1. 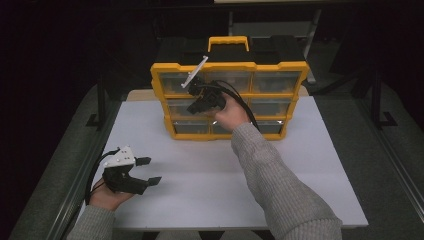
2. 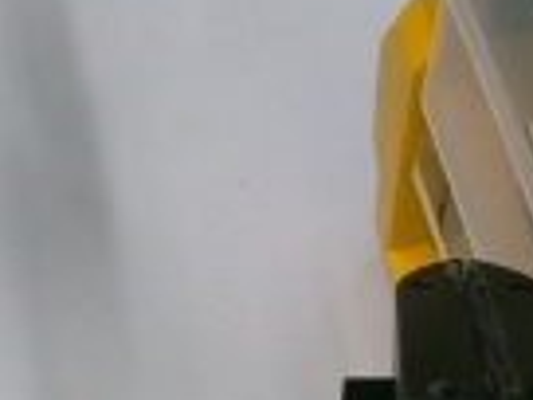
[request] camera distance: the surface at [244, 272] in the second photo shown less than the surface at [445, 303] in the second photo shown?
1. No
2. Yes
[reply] 1
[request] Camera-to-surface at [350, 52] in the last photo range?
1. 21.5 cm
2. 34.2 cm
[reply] 2
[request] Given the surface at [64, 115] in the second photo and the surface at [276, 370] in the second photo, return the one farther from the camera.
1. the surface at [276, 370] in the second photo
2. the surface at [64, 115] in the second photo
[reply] 2
